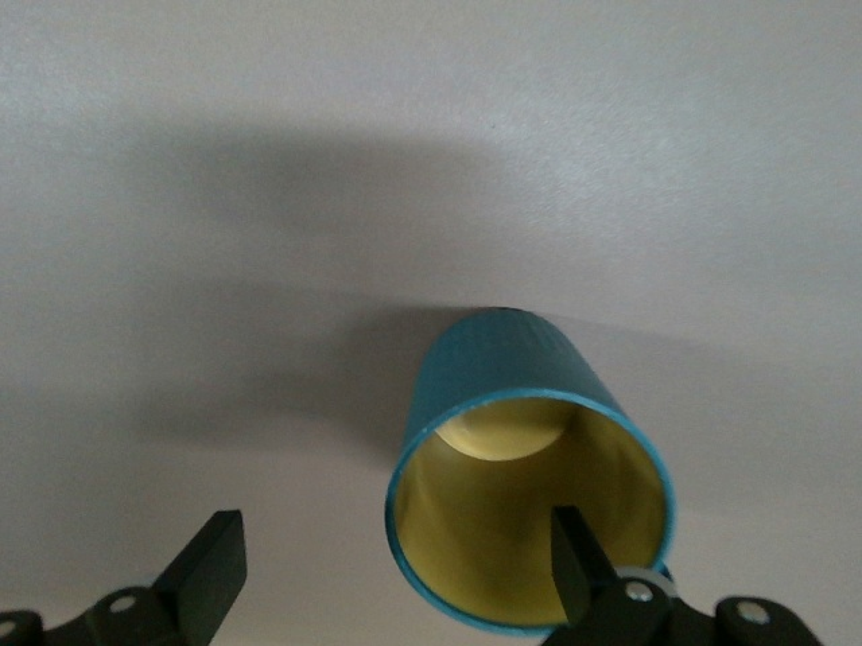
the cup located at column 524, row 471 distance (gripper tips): 8.3 cm
